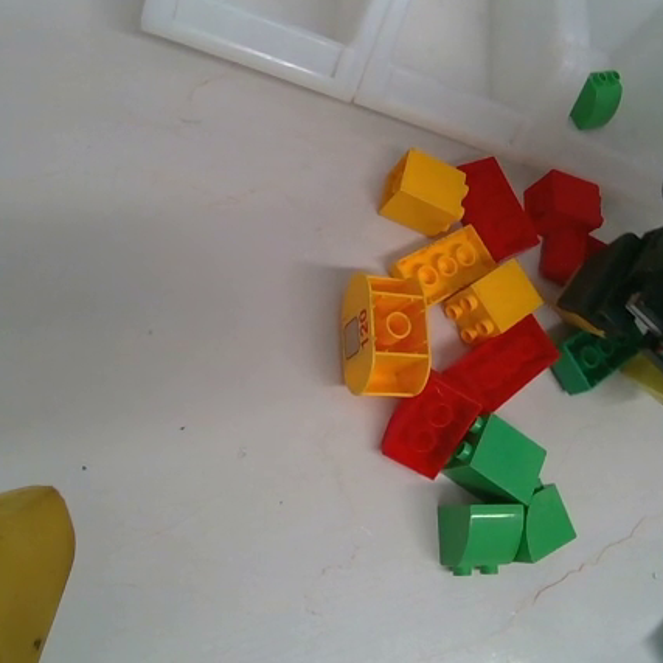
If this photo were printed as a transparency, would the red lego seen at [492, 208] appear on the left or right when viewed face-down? left
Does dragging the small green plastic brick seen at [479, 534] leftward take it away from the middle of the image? no
